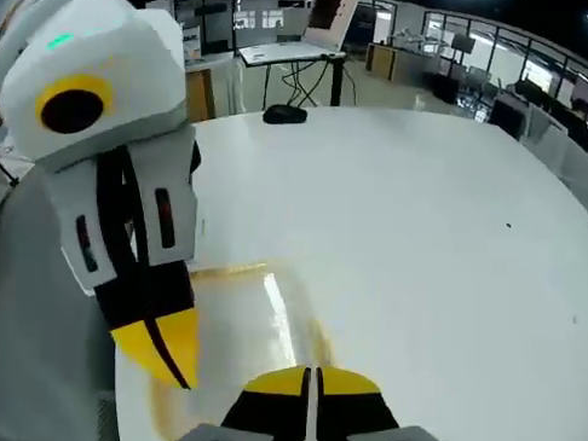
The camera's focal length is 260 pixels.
pixel 411,300/pixel 332,116 closer to camera = pixel 411,300
pixel 270,119 z distance from camera (centimetres) = 54.5
depth at pixel 261,355 (centimetres) = 20.3
pixel 422,94 camera depth (centimetres) = 381.7
distance from pixel 422,94 to pixel 411,300 (centimetres) = 484.2
depth reading for pixel 445,62 (centimetres) = 364.8
